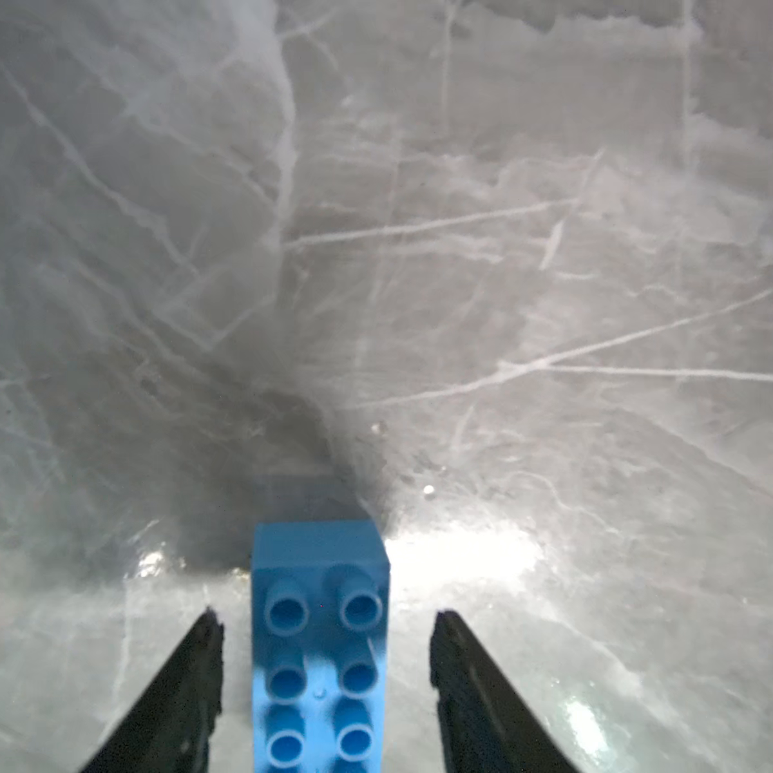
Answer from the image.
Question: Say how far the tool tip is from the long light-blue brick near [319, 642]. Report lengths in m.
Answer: 0.004

